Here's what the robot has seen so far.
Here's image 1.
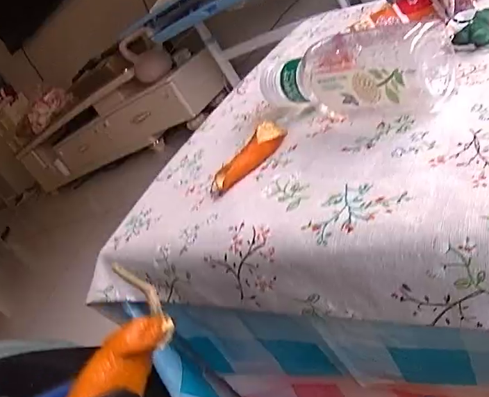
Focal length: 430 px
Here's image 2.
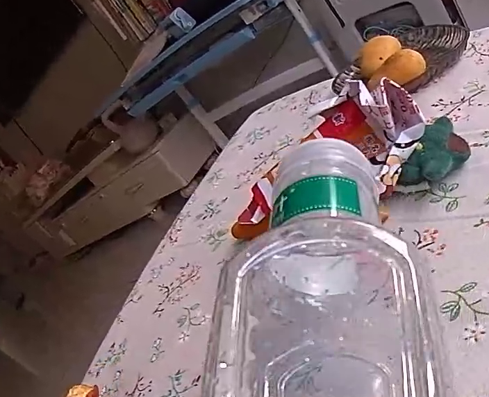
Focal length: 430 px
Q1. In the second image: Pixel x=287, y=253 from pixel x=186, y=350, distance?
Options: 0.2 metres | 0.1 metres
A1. 0.2 metres

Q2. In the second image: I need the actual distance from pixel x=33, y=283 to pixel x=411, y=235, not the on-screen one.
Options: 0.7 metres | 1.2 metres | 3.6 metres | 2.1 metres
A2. 3.6 metres

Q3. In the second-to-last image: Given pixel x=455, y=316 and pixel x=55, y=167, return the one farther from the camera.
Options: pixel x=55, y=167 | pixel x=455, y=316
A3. pixel x=55, y=167

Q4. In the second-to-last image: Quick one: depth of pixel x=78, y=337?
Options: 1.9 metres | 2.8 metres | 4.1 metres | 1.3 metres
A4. 1.3 metres

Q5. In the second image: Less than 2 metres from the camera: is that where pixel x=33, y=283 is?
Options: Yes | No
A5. No

